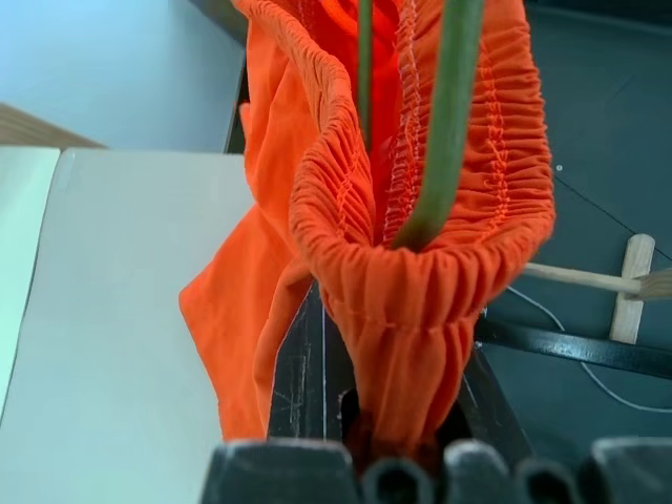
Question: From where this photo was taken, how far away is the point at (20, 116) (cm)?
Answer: 54.2

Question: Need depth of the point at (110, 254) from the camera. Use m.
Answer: 0.451

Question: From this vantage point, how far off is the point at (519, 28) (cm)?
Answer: 7.7

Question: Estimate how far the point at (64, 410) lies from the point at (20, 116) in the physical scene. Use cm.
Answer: 38.8

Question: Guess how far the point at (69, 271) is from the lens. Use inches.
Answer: 18.6

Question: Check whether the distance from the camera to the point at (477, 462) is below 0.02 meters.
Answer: No

